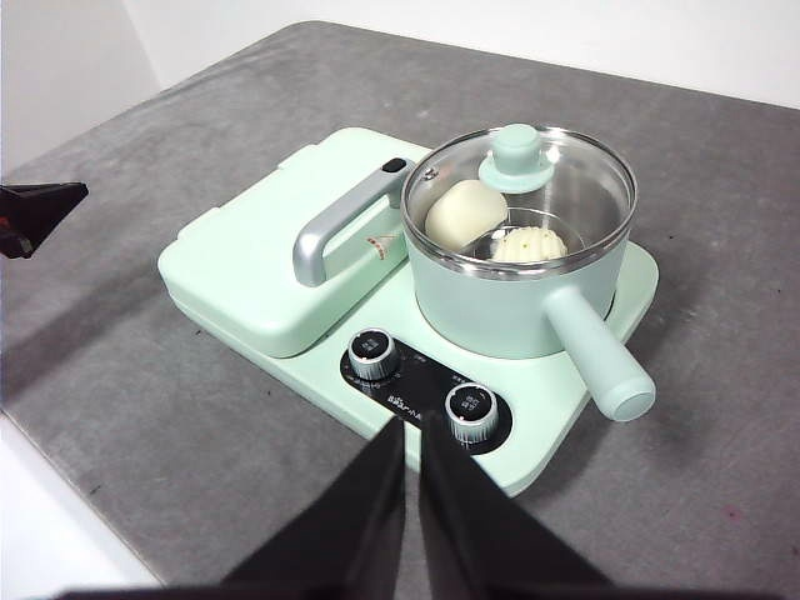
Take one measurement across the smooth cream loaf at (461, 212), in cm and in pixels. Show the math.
Real size ≈ 4.1 cm
Edges: (445, 193), (482, 235)
Size in pixels = sqrt((482 - 445)^2 + (235 - 193)^2) = 56 px
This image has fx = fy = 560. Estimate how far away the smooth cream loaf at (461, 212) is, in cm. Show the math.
Depth = focal length * real size / size in pixels = 560 * 4.1 / 56 = 41.0 cm
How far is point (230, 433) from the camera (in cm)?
44.8
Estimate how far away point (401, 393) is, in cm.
38.5
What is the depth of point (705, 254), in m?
0.52
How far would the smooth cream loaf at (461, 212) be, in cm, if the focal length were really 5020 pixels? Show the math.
Depth = focal length * real size / size in pixels = 5020 * 4.1 / 56 = 367.5 cm
